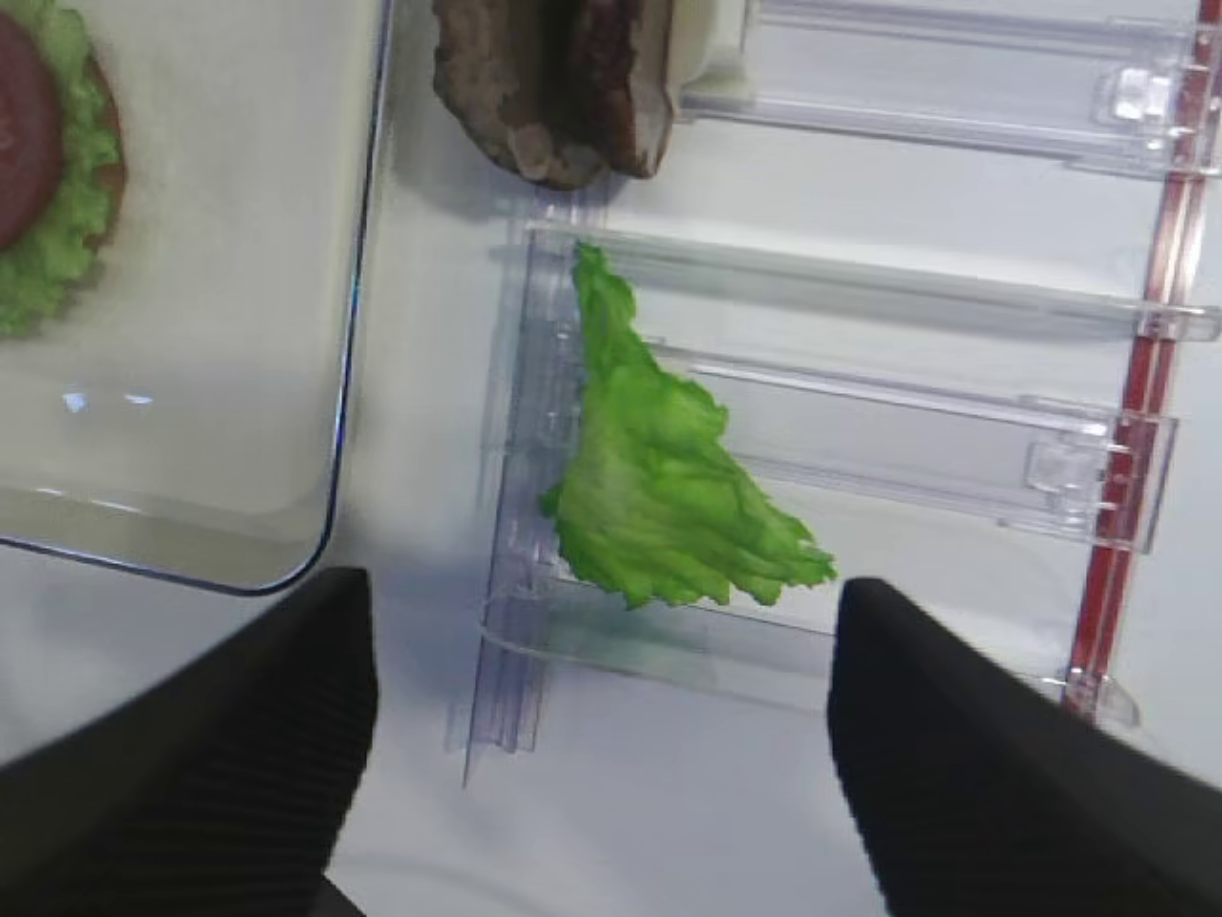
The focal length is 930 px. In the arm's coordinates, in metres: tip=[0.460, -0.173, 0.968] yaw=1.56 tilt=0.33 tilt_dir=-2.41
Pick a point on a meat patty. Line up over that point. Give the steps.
Meat patty: at (31, 115)
Where the gripper would land: (696, 494)
Error right in the image: about -0.203 m
Error up in the image: about 0.094 m
Image right, in the arm's axes = (cos(yaw), sin(yaw)) = (cos(1.56), sin(1.56)) = (0.011, 1.000)
Image up, in the arm's axes = (-sin(yaw), cos(yaw)) = (-1.000, 0.011)
Move = error right * image right + error up * image up = -0.203 * (0.011, 1.000) + 0.094 * (-1.000, 0.011) = (-0.096, -0.202) m
New position = tip + move = (0.460, -0.173) + (-0.096, -0.202) = (0.364, -0.375) m
Length of the move = sqrt((-0.096)^2 + (-0.202)^2) = 0.224 m
Lined up before the move (within 0.02 m)? 0.224 >= 0.02, so no
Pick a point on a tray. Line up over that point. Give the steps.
Tray: at (172, 415)
Where the gripper would land: (696, 494)
Error right in the image: about -0.183 m
Error up in the image: about 0.003 m
Image right, in the arm's axes = (cos(yaw), sin(yaw)) = (cos(1.56), sin(1.56)) = (0.011, 1.000)
Image up, in the arm's axes = (-sin(yaw), cos(yaw)) = (-1.000, 0.011)
Move = error right * image right + error up * image up = -0.183 * (0.011, 1.000) + 0.003 * (-1.000, 0.011) = (-0.005, -0.183) m
New position = tip + move = (0.460, -0.173) + (-0.005, -0.183) = (0.455, -0.356) m
Length of the move = sqrt((-0.005)^2 + (-0.183)^2) = 0.183 m
Lined up before the move (within 0.02 m)? 0.183 >= 0.02, so no
